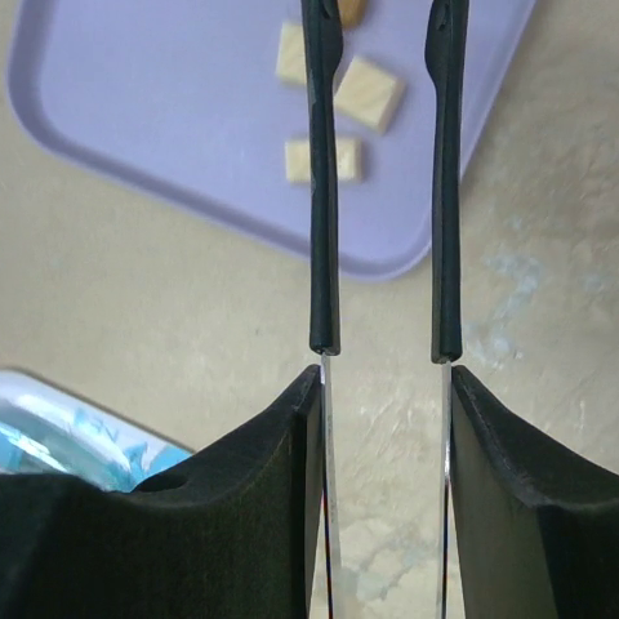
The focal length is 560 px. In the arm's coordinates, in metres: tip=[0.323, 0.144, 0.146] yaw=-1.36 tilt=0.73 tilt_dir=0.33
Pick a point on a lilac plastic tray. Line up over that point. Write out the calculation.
Lilac plastic tray: pixel (148, 96)
Spot straight below the gripper: (420, 303)
Error right in the image ≈ -0.132 m
Error up in the image ≈ 0.102 m
Image right, in the arm's axes = (cos(yaw), sin(yaw)) = (cos(-1.36), sin(-1.36)) = (0.209, -0.978)
Image up, in the arm's axes = (-sin(yaw), cos(yaw)) = (0.978, 0.209)
Move = error right × image right + error up × image up = -0.132 × (0.209, -0.978) + 0.102 × (0.978, 0.209) = (0.072, 0.150) m
New position = tip + move = (0.323, 0.144) + (0.072, 0.150) = (0.395, 0.294) m
Length of the move = √(0.072² + 0.150²) = 0.166 m
Lined up before moving (within 0.02 m)? 0.166 ≥ 0.02, so no
